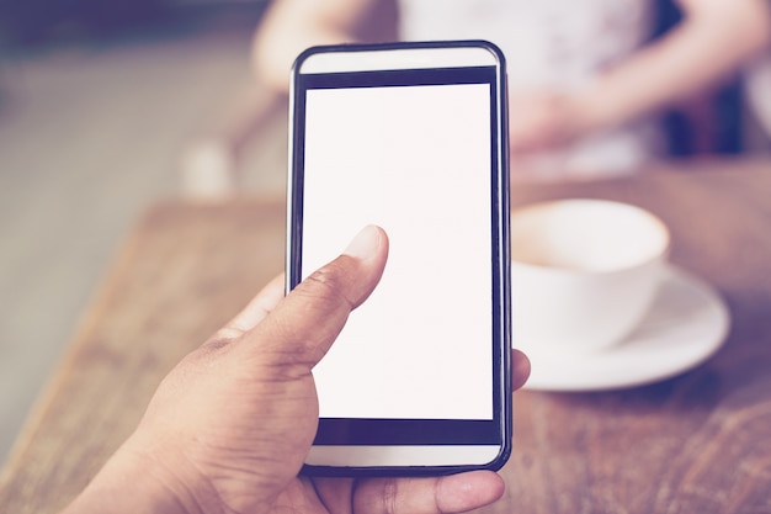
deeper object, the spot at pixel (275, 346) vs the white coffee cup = white coffee cup
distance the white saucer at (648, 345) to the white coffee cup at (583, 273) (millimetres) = 79
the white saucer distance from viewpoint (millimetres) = 731
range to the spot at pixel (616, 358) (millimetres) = 717
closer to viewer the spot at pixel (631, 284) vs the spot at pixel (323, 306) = spot at pixel (323, 306)
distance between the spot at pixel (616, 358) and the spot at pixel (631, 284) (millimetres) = 47
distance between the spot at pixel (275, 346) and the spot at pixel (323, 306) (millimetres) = 30
